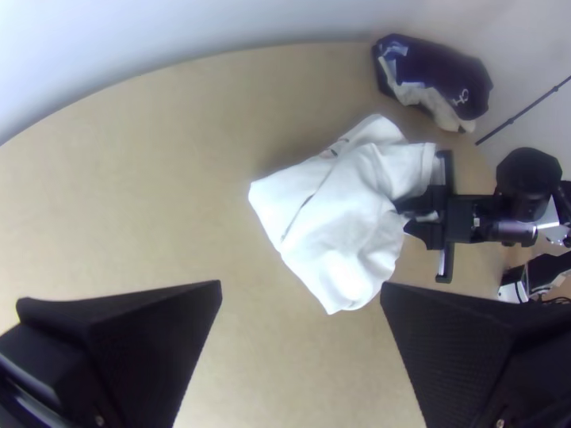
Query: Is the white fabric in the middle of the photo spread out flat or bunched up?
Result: The white fabric is partly bunched up and creased.
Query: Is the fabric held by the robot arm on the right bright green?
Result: No, it is white.
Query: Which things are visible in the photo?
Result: White fabric, a dark blue and white fabric bundle, a black robot arm, black gripper jaws and a tan surface.
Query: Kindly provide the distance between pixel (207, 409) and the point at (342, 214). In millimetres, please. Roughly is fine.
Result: Around 243 millimetres.
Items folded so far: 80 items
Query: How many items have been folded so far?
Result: So far, 80 items have been folded.
